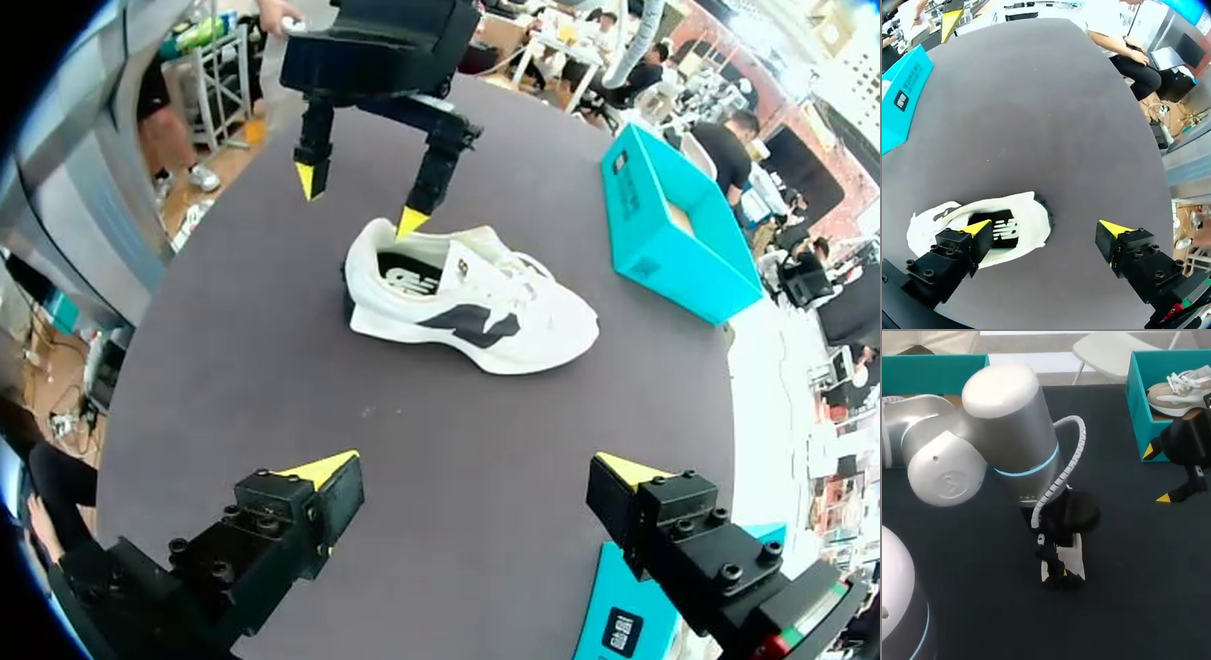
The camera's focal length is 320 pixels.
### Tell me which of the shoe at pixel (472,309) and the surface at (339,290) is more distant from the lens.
The surface at (339,290).

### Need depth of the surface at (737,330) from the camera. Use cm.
109.6 cm.

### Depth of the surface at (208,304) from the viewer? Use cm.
32.0 cm.

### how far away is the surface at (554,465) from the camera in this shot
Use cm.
32.1 cm.

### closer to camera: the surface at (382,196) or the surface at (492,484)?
The surface at (492,484).

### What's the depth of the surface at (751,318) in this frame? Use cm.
102.7 cm.

